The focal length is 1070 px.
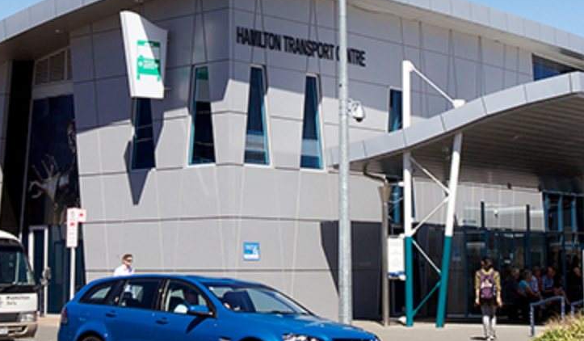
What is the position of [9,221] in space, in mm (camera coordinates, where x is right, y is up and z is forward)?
(-9024, -1608, 34478)

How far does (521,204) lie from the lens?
4035cm

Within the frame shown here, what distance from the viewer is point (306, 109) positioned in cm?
2887

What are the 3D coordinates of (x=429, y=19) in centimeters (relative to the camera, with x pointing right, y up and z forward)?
(419, 460, 3234)

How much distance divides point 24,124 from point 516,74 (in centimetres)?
1670

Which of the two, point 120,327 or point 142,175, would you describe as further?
point 142,175

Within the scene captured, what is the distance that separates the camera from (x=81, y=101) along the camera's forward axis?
30.3 meters

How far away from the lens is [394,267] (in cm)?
2514

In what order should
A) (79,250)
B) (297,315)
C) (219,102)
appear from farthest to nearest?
(79,250) > (219,102) > (297,315)

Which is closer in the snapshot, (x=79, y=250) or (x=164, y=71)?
(x=164, y=71)

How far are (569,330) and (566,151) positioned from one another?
12253 millimetres

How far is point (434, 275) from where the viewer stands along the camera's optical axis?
105 feet

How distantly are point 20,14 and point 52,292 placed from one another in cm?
874

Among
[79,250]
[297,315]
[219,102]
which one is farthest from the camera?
[79,250]

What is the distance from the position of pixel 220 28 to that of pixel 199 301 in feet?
47.7

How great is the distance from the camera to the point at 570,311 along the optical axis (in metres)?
29.2

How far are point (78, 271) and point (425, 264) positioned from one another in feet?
34.7

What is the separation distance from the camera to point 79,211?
80.2 ft

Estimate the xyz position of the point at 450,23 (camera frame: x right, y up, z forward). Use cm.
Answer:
(492, 458, 3288)

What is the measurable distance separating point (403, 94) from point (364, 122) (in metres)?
1.90

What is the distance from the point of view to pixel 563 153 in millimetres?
31563

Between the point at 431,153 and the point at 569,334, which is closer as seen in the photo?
the point at 569,334

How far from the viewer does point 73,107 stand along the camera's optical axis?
3200 centimetres
